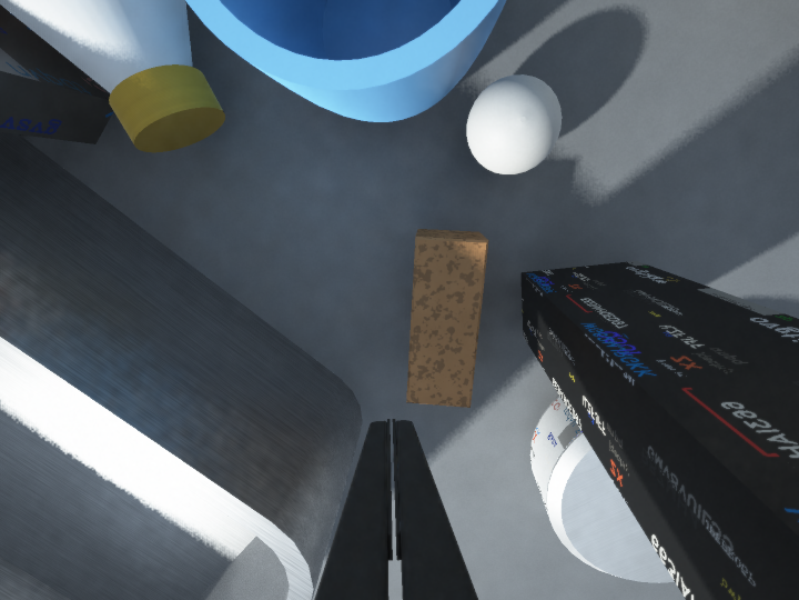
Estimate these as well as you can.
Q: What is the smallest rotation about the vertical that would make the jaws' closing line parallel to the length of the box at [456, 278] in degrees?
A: About 87°.
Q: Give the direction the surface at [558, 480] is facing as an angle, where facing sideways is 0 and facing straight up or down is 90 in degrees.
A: About 45°.
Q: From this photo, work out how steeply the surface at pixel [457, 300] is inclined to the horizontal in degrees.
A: About 0°.
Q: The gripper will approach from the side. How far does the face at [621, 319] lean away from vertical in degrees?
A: About 0°.
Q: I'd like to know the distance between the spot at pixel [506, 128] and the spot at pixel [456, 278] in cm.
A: About 4.9 centimetres.
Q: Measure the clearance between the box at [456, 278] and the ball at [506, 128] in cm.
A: About 2.2 centimetres.
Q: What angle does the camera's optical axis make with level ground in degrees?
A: About 73°.
